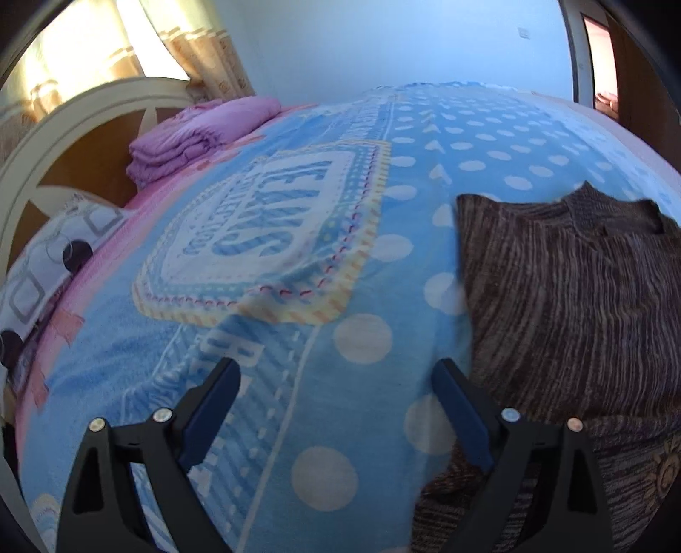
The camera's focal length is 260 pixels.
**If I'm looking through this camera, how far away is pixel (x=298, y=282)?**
about 16.9 cm

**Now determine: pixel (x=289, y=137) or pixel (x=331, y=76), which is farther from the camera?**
pixel (x=331, y=76)

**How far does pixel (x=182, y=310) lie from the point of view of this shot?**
about 18.8 cm

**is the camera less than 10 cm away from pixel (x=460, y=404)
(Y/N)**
Y

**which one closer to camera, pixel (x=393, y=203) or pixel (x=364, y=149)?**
pixel (x=393, y=203)

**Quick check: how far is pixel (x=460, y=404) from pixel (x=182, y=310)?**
about 20.2 cm

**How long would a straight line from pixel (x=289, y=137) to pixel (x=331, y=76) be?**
about 166.4 cm

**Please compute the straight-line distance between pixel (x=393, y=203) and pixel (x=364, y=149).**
about 14.4 cm

